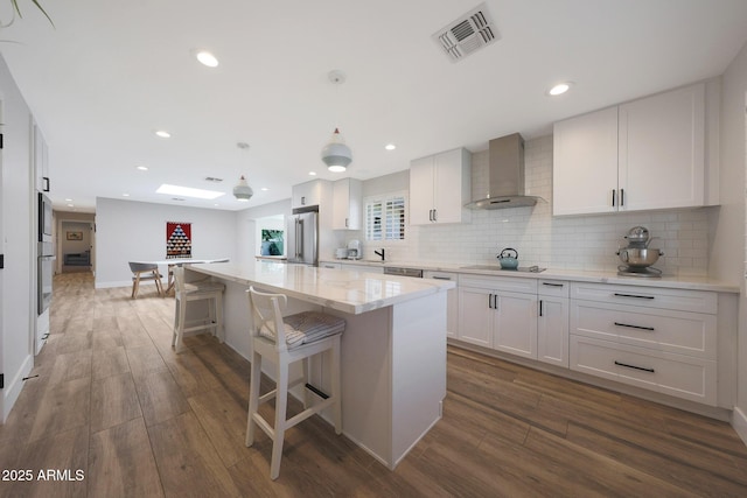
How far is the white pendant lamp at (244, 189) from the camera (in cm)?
335.0
